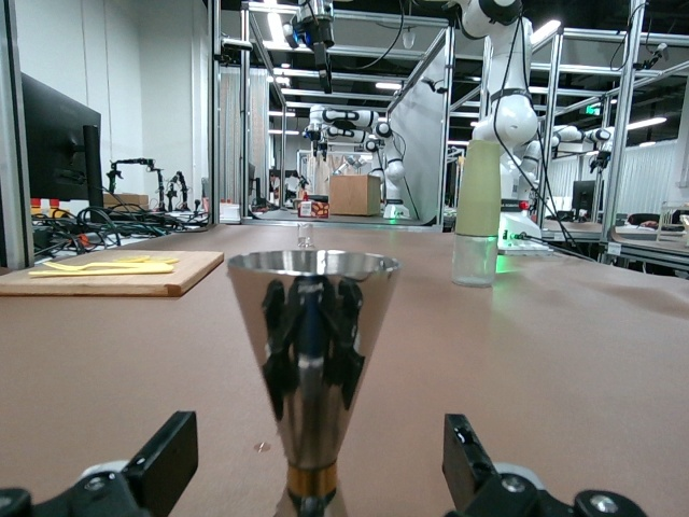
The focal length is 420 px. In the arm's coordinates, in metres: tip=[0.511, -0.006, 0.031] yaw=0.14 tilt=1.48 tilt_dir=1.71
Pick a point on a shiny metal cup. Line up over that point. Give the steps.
Shiny metal cup: at (312, 355)
Spot straight below the gripper: (322, 460)
Error right in the picture ≈ -0.002 m
Error up in the picture ≈ -0.027 m (measured parallel to the ground, though from here the point appears above the landing spot)
Picture right, in the arm's axes = (cos(yaw), sin(yaw)) = (cos(0.14), sin(0.14)) = (0.990, 0.140)
Picture up, in the arm's axes = (-sin(yaw), cos(yaw)) = (-0.140, 0.990)
Move = error right × picture right + error up × picture up = -0.002 × (0.990, 0.140) + (-0.027) × (-0.140, 0.990) = (0.002, -0.027) m
New position = tip + move = (0.511, -0.006) + (0.002, -0.027) = (0.513, -0.033) m
Distance to move = √(0.002² + (-0.027)²) = 0.027 m
Lined up already (within 0.02 m)? 0.027 ≥ 0.02, so no
